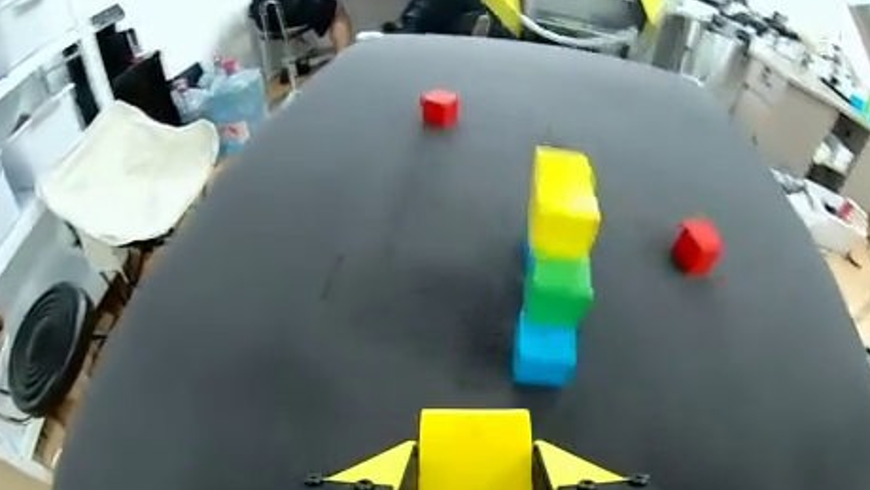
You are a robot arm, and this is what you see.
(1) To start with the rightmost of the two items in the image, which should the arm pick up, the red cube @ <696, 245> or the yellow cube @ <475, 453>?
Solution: the red cube
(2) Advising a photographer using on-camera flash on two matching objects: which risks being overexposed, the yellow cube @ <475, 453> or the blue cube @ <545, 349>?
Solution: the yellow cube
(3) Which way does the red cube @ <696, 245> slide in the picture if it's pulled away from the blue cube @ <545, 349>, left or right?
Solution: right
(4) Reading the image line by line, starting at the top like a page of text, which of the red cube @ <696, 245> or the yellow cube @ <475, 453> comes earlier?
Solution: the red cube
